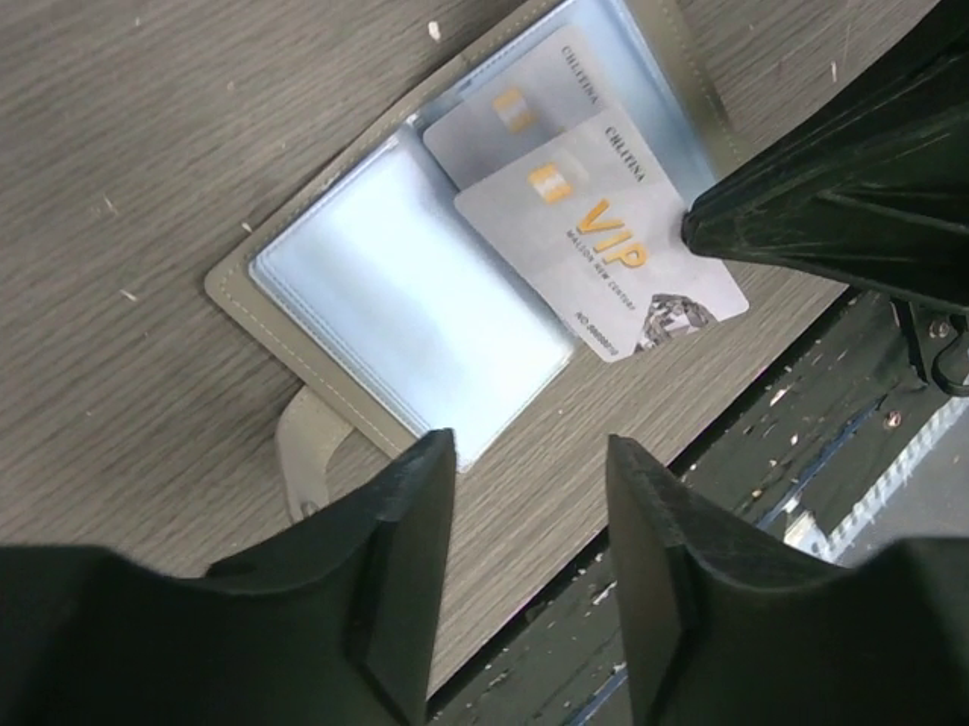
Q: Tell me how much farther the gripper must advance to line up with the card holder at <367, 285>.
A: 2.3 in
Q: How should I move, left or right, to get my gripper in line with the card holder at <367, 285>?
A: Left
